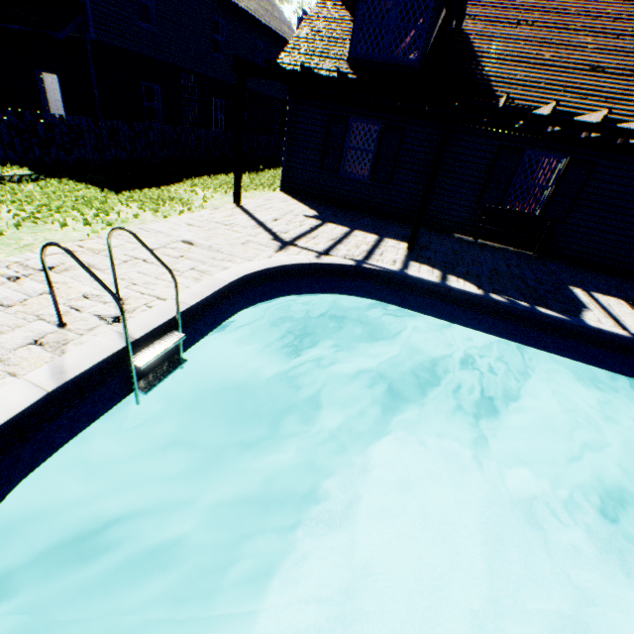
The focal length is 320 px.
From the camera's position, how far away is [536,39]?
29.4 ft

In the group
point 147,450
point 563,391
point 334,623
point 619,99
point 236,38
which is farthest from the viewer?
point 236,38

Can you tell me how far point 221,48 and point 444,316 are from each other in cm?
2225

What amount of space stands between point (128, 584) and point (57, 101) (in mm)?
26038

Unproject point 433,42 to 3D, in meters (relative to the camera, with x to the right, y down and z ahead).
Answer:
(3.42, -8.08, 9.31)

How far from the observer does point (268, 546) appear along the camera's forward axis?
4.08 meters

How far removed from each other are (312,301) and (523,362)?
13.9 feet

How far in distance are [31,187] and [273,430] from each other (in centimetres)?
769

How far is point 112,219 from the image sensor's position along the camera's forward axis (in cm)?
630

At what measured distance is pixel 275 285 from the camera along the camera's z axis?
573cm

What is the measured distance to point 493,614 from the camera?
386cm

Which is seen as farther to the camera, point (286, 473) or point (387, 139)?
point (387, 139)

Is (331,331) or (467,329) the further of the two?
(331,331)

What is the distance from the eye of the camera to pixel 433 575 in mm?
4109

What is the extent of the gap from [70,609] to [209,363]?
2.98 metres

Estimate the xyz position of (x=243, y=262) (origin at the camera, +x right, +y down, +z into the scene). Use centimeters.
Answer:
(-126, -94, 542)

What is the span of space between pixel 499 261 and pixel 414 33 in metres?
12.3

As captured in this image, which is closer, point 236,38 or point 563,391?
point 563,391

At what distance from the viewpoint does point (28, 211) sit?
19.4ft

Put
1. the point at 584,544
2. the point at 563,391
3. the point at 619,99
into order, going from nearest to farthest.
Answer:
the point at 584,544 → the point at 563,391 → the point at 619,99

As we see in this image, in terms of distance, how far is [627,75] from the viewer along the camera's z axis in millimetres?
8102

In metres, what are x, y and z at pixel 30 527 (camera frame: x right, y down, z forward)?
(-2.49, 1.83, 2.75)

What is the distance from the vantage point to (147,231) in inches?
232
